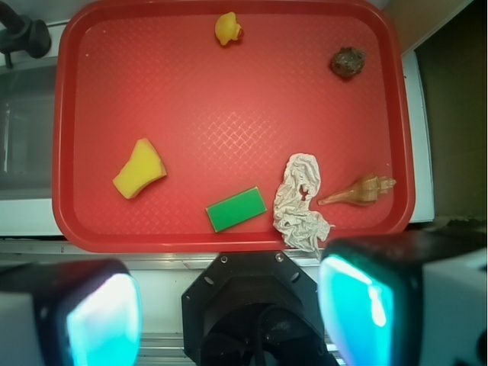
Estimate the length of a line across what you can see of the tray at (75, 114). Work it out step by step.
Actual size ≈ 41.3 cm
Edge pixels: (54, 126), (408, 126)
Size in pixels = 408 - 54 = 354 px
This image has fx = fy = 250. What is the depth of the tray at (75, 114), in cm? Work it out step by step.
Distance = focal length * actual size / size in pixels = 250 * 41.3 / 354 = 29.2 cm
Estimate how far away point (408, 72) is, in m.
0.32
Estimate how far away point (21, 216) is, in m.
0.30
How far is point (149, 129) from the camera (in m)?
0.29
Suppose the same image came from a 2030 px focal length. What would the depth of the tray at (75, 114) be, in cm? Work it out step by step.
Distance = focal length * actual size / size in pixels = 2030 * 41.3 / 354 = 236.8 cm
